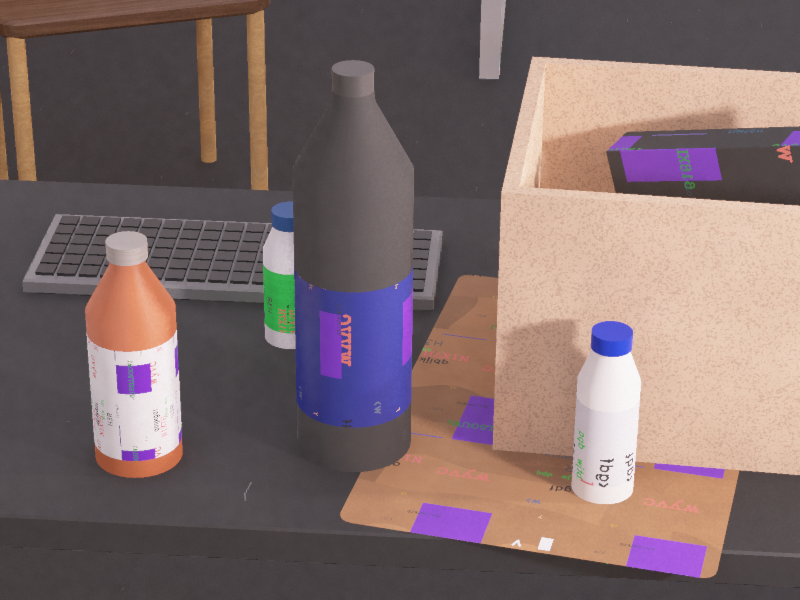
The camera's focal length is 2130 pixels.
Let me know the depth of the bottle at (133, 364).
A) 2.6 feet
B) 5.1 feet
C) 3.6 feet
B) 5.1 feet
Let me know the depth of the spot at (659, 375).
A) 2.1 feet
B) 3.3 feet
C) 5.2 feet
C) 5.2 feet
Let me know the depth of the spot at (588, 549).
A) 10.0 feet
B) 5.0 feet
B) 5.0 feet
